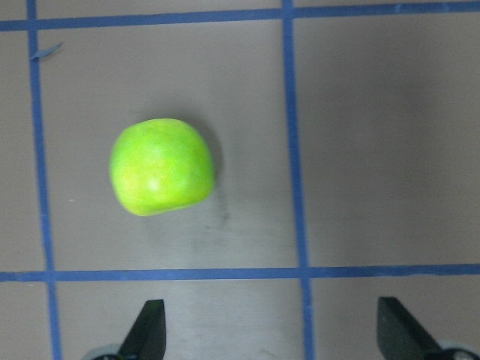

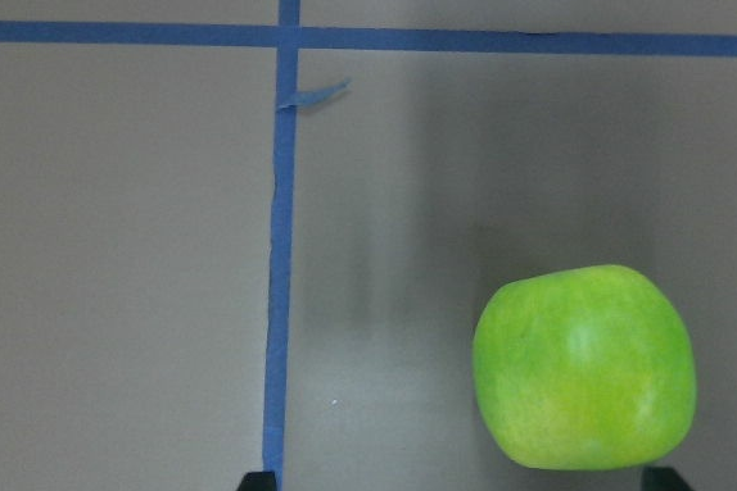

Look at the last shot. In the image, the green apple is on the right.
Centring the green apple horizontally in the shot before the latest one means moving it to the right.
